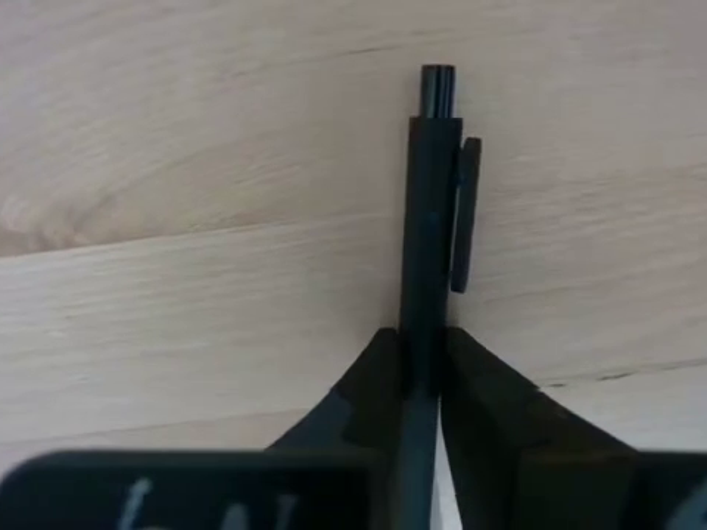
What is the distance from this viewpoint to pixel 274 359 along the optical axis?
108 millimetres

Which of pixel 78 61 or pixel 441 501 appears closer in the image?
pixel 78 61

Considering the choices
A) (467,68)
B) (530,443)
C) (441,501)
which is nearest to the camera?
(530,443)

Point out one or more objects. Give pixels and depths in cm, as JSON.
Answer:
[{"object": "black pen", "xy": [433, 206], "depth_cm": 9.0}]

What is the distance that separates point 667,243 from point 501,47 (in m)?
0.05

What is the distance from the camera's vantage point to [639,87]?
0.09 metres

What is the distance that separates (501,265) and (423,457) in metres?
0.04

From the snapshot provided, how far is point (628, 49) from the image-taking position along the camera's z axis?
8.5cm

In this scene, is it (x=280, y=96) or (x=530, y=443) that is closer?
(x=530, y=443)

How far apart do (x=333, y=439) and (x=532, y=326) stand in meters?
0.06

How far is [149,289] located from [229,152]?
35 millimetres

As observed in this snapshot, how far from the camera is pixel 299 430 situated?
62mm

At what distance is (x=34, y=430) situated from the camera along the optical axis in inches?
4.61

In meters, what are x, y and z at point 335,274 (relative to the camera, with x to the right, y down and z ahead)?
(-0.004, 0.002, 0.101)

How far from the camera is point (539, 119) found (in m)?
0.09

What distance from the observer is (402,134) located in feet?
0.30

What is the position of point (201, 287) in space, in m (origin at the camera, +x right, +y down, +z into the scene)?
(-0.032, 0.005, 0.103)

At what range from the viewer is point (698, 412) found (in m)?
0.11
